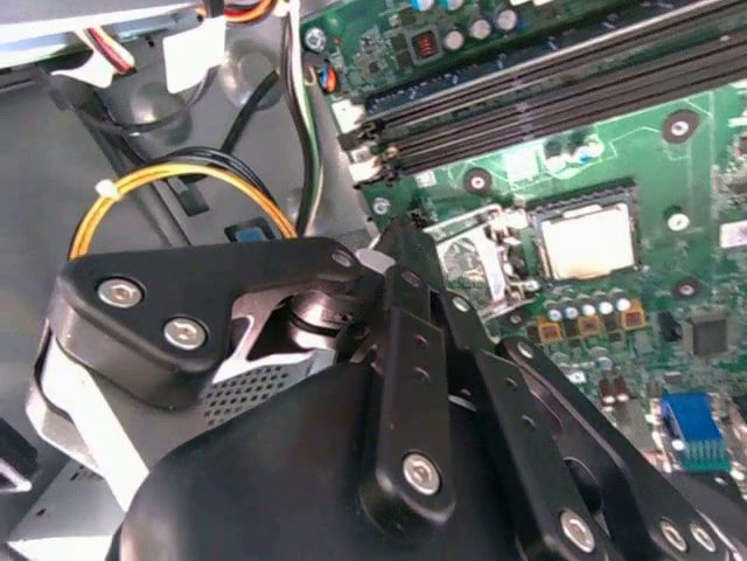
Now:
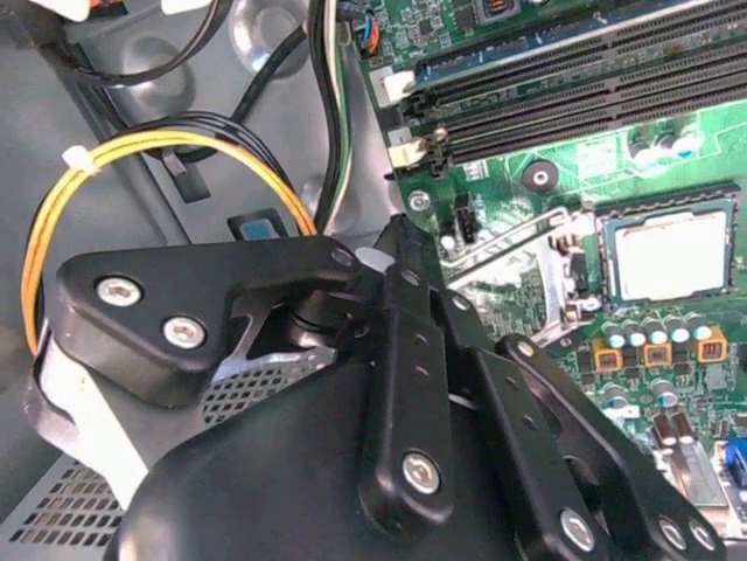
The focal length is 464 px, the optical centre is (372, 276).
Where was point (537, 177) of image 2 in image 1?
[475, 182]
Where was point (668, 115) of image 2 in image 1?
[569, 128]
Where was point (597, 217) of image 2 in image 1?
[527, 213]
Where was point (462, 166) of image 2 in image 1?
[413, 176]
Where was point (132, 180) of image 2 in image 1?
[144, 200]
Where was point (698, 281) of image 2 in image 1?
[613, 261]
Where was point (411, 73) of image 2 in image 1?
[362, 106]
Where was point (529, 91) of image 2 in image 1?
[460, 114]
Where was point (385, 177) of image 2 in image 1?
[354, 187]
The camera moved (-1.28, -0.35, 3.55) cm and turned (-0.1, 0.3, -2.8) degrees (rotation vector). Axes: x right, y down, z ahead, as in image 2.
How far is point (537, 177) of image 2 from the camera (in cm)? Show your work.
In image 1: (475, 182)
Lens distortion: small
With the camera's turn undone = (475, 182) rotated by (0.1, -0.3, 2.8) degrees = (477, 186)
Disparity in x = 477 - 537 = -60 px
Pixels from centre = 477 - 372 = 105 px
Depth = (focal length * move right - pixels from centre * move ahead) / disparity = (464 * (-1.28) - 105 * 3.55) / (-60) = (-593.92 - 372.75) / (-60) = -966.67 / (-60) = 16.1 cm
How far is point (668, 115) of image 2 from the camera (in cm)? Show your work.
In image 1: (569, 128)
Lens distortion: small
With the camera's turn undone = (569, 128) rotated by (0.1, -0.3, 2.8) degrees = (573, 137)
Disparity in x = 573 - 668 = -95 px
Pixels from centre = 573 - 372 = 201 px
Depth = (focal length * move right - pixels from centre * move ahead) / disparity = (464 * (-1.28) - 201 * 3.55) / (-95) = (-593.92 - 713.55) / (-95) = -1307.47 / (-95) = 13.8 cm
